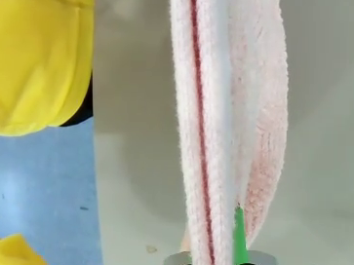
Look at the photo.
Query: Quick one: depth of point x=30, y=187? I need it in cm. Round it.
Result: 185
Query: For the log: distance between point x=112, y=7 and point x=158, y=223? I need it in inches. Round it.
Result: 14
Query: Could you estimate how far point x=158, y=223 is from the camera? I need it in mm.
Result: 569
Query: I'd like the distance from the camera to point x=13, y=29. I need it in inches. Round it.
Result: 16
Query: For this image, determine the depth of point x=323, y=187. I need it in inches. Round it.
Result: 18
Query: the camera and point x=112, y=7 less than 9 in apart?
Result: no
